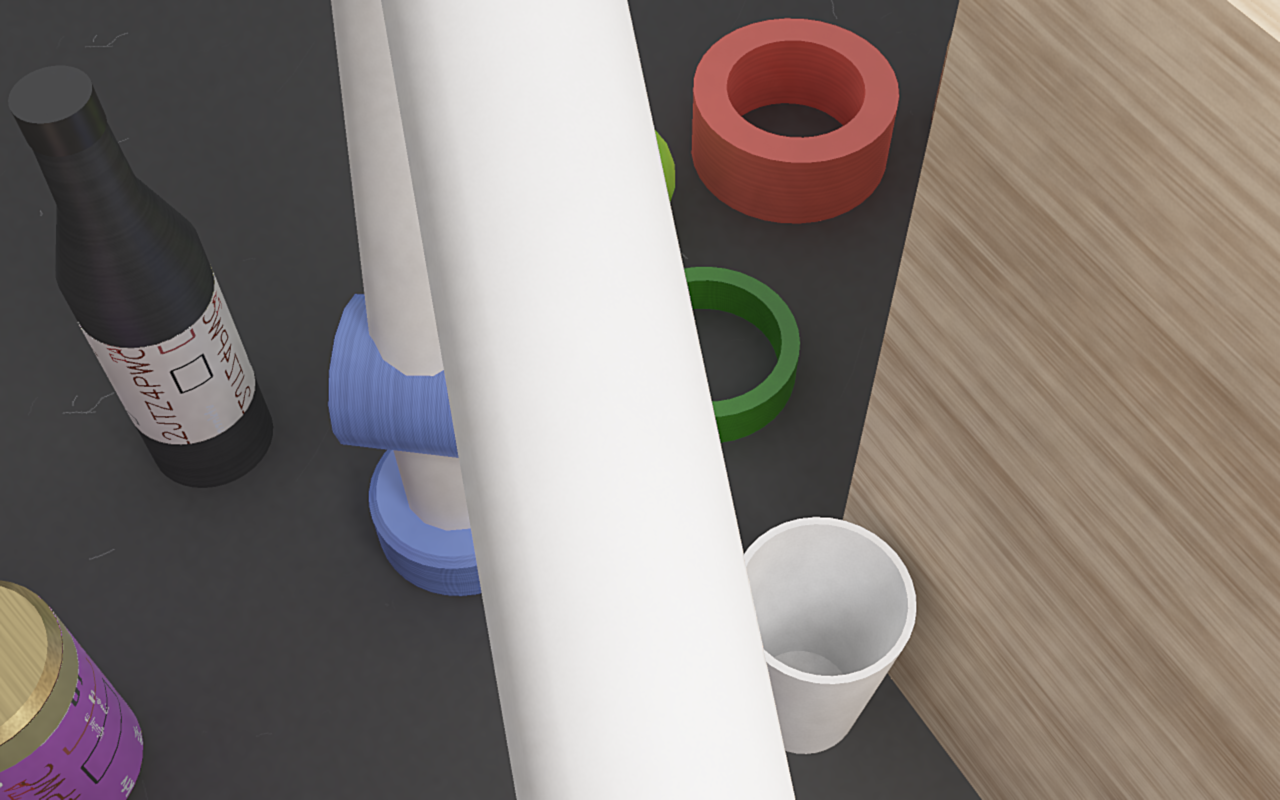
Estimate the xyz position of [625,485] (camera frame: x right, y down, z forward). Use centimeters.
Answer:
(-0.2, 1.4, 23.9)

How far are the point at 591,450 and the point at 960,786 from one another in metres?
0.424

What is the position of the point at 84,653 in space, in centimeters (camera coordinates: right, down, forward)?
(-22.1, 10.1, 56.3)

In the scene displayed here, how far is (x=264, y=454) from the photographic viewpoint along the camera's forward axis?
0.701m

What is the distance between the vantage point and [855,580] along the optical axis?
0.582 meters

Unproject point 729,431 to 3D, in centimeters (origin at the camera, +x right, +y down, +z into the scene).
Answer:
(4.4, 1.5, 69.7)

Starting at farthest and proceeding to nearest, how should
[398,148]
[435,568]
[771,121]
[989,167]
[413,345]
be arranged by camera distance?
[771,121] → [435,568] → [413,345] → [398,148] → [989,167]

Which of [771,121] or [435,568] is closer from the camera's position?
[435,568]

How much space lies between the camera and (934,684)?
1.943 ft

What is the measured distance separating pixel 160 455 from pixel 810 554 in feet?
1.032

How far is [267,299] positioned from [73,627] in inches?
7.89

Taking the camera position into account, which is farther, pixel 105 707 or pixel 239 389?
pixel 239 389

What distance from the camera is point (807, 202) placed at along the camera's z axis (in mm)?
771

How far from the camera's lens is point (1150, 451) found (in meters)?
0.386

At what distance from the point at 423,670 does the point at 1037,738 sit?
10.58 inches

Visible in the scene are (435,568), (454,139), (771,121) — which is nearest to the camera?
(454,139)

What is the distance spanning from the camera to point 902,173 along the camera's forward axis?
2.641ft

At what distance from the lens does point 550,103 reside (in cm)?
25.3

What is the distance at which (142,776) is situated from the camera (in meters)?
0.610

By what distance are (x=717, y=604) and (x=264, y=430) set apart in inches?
19.53

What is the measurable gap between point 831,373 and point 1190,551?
0.346m

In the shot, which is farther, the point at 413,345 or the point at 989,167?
the point at 413,345

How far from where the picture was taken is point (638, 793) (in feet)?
0.746
